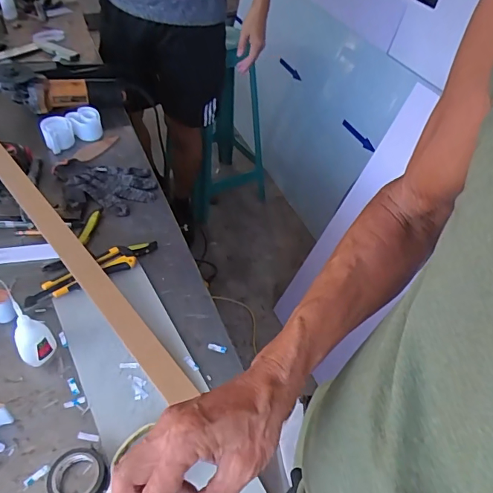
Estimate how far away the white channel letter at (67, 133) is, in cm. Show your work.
Opposite edges: (43, 138), (100, 118)
Real size ≈ 13.1 cm
Apparent size = √((100 - 43)² + (138 - 118)²) = 60 px
Focal length ≈ 430 px
Depth = focal length · real size / apparent size = 430 · 13.1 / 60 = 93.9 cm
